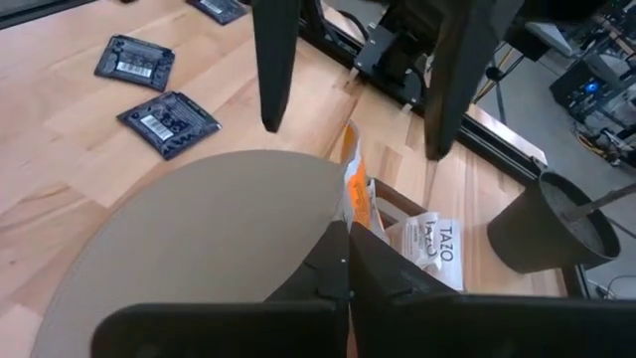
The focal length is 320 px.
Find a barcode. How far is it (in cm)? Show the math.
Position in the image: (149, 120)
Opposite edges: (145, 117), (168, 137)
Span in the image = sqrt((168 - 145)^2 + (137 - 117)^2) = 30 px
Physical span: about 3.1 cm
Distance = focal length * physical span / span in the image = 320 * 3.1 / 30 = 33.1 cm
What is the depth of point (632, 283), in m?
2.196
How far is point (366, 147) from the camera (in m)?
0.440
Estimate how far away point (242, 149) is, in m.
0.345
